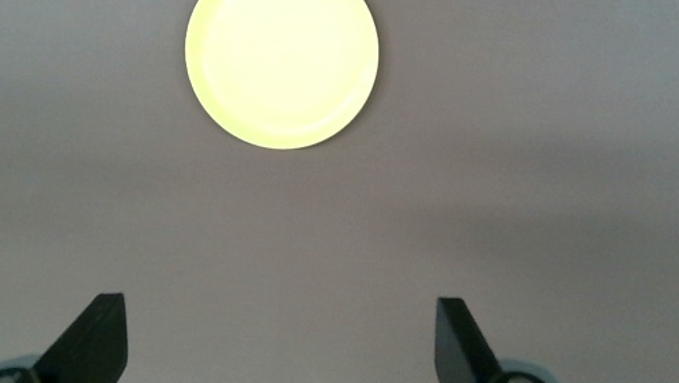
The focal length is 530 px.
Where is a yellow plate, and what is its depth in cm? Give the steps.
Pixel: (280, 38)
Opposite edges: (185, 51), (377, 51)
Size in the image = 377 − 185 = 192 px
True size ≈ 18.6 cm
Depth = focal length × true size ÷ size in the image = 530 × 18.6 ÷ 192 = 51.3 cm
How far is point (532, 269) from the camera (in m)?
0.536
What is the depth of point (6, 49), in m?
0.541
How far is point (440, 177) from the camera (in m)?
0.529
